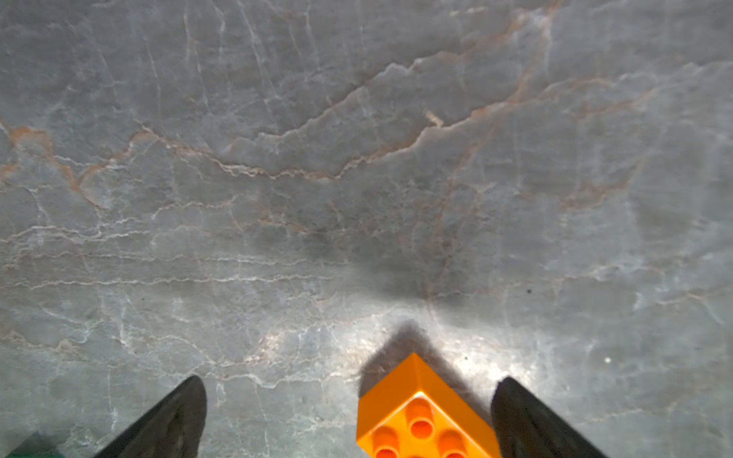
The range from the camera to the spot at pixel (x=134, y=378) is 13 cm.
The real-world distance between the spot at pixel (x=344, y=12) and the spot at pixel (x=430, y=150) is approximately 5 cm.
Measured from the camera, the spot at pixel (x=524, y=300) is 11 cm away.
Of the spot at pixel (x=700, y=437) and the spot at pixel (x=430, y=150), the lower depth value goes to the spot at pixel (x=430, y=150).
Seen from the camera, of the spot at pixel (x=62, y=434) and the spot at pixel (x=344, y=12) the further one is the spot at pixel (x=62, y=434).
Relative to the camera, the spot at pixel (x=154, y=101) sits at a depth of 10 cm.
